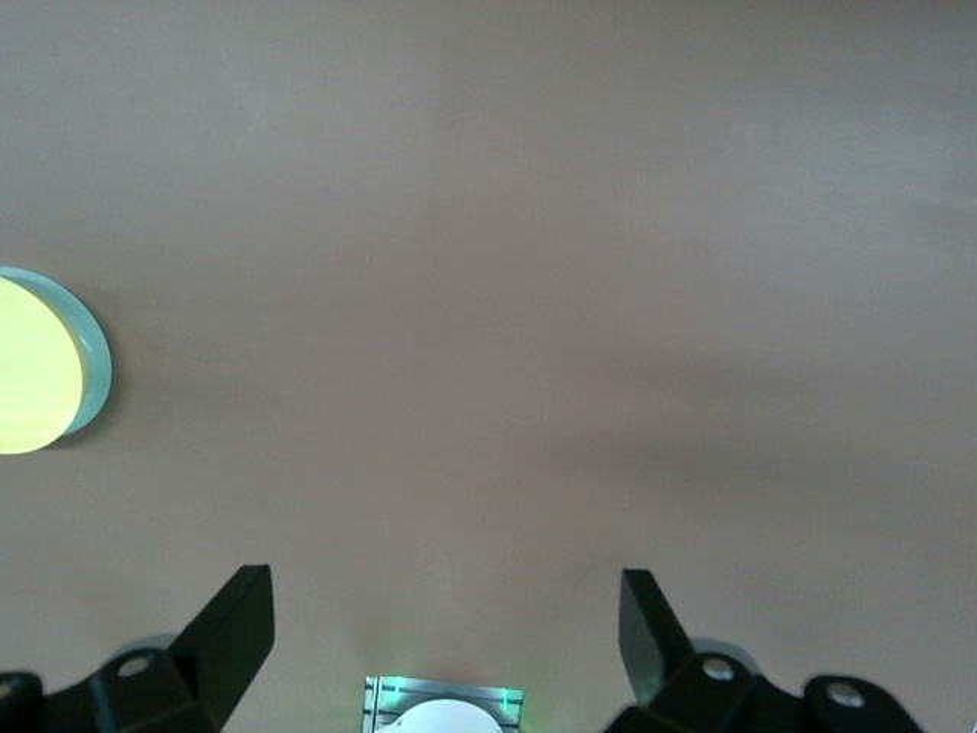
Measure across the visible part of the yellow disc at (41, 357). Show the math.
Real span ≈ 14.5 cm
Opposite edges: (41, 301), (41, 446)
Span in the image = 446 - 301 = 145 px
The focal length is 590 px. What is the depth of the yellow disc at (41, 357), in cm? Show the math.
Depth = focal length * real span / span in the image = 590 * 14.5 / 145 = 59.0 cm
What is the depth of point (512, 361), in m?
0.611
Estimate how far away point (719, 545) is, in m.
0.671
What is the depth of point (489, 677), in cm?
71.9
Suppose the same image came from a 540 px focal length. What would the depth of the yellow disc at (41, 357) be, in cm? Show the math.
Depth = focal length * real span / span in the image = 540 * 14.5 / 145 = 54.0 cm
